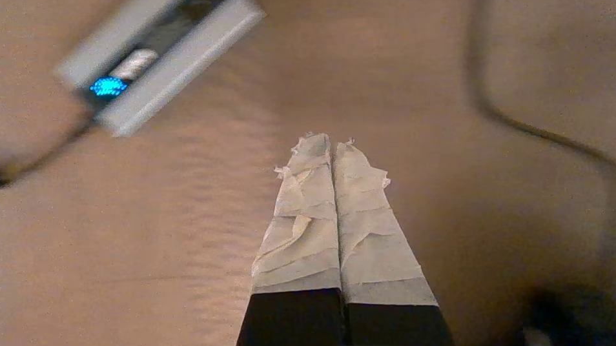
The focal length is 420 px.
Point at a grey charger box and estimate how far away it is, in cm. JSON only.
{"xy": [189, 15], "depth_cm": 44.6}
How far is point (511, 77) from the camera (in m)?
0.52
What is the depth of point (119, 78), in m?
0.45
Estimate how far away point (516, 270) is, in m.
0.58
